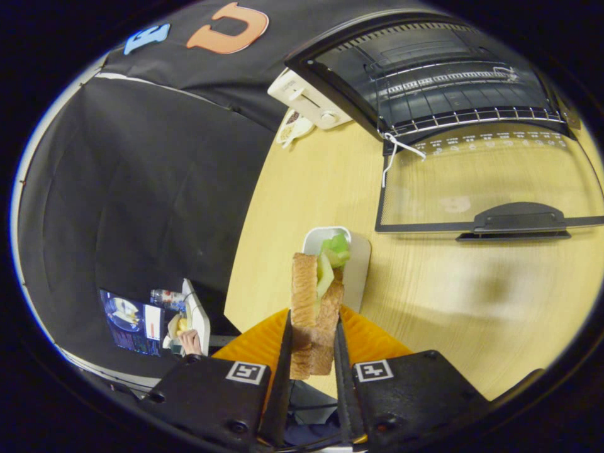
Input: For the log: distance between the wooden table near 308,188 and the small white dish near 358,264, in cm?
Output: The distance is about 20.6 cm.
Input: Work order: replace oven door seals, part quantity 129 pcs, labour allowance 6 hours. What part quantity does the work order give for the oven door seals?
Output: The work order gives a part quantity of 129 pcs.
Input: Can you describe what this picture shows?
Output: A gripper holds a piece of brown bread or toast over a light wooden table with a small white dish and an open toaster oven on it, with dark curtains to the left.
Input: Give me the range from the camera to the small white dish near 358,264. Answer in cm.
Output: Close to 20.2 cm.
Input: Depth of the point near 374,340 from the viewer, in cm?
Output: 8.6 cm from the camera.
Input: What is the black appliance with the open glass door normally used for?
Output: Toasting or baking food
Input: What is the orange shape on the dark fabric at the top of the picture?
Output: A letter U
